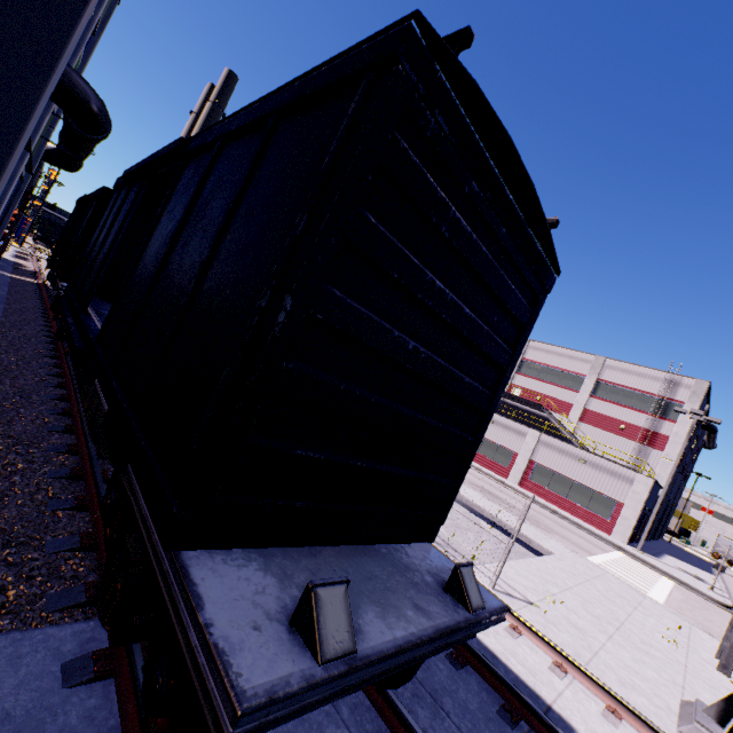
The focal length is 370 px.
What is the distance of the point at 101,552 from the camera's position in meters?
3.76

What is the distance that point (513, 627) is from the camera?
625cm

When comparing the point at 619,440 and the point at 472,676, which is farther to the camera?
the point at 619,440

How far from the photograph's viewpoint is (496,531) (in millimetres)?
14352

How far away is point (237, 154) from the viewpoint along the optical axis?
3.73m

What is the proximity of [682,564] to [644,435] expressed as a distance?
10.3 metres

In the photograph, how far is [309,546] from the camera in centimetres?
286

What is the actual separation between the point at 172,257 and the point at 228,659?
12.6 ft

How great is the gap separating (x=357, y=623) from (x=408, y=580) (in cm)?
94

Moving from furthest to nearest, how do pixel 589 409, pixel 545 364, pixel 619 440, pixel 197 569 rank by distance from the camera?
pixel 545 364 → pixel 589 409 → pixel 619 440 → pixel 197 569

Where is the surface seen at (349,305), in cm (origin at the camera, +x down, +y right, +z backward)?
(-41, -11, -243)

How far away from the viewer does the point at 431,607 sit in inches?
110

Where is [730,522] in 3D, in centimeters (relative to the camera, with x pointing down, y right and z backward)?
(3319, 7720, -7781)

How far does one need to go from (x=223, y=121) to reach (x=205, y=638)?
4924 millimetres

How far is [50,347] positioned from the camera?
31.9ft

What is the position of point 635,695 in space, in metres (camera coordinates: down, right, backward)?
(5.39, 4.40, -6.00)

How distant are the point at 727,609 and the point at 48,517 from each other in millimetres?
29525

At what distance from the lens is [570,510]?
2814 centimetres

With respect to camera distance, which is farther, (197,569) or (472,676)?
(472,676)

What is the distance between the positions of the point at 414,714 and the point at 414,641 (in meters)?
2.24

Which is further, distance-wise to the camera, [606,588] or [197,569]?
[606,588]

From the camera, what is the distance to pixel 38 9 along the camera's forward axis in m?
0.92

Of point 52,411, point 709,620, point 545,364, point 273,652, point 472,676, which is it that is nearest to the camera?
point 273,652
